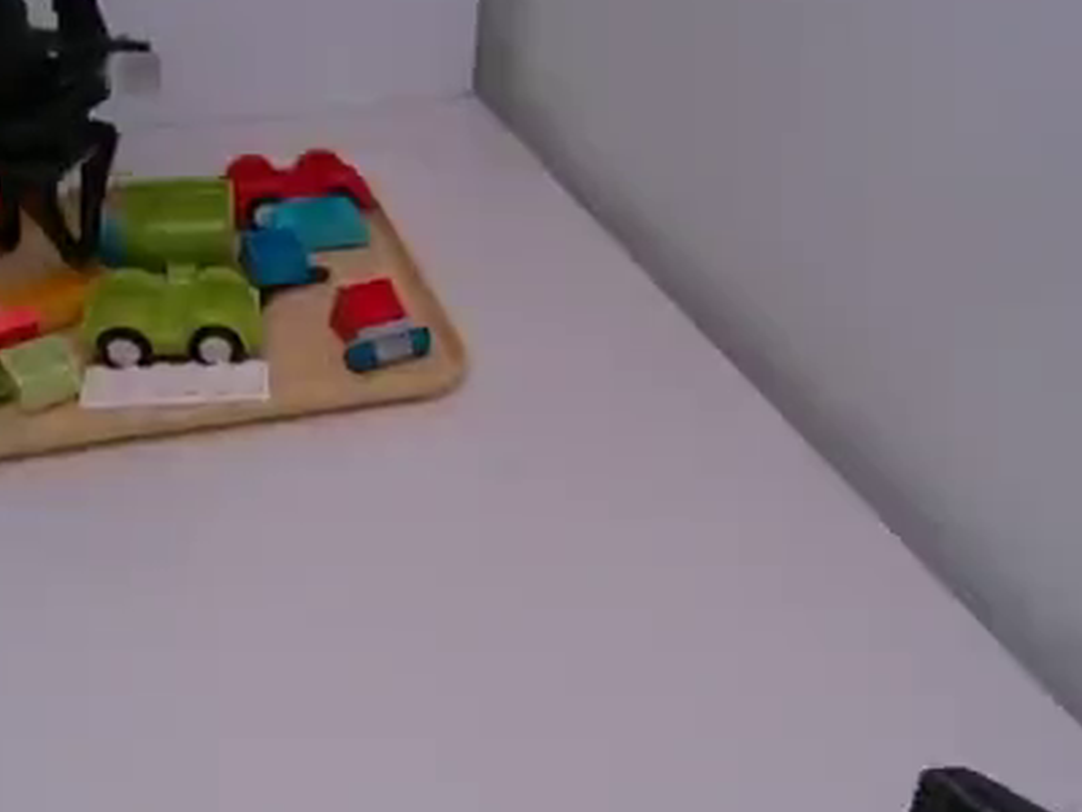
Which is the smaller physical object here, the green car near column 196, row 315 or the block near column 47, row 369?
the block
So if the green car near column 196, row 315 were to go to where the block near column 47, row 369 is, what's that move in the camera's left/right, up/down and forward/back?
6.9 cm left, 3.2 cm down, 3.4 cm back
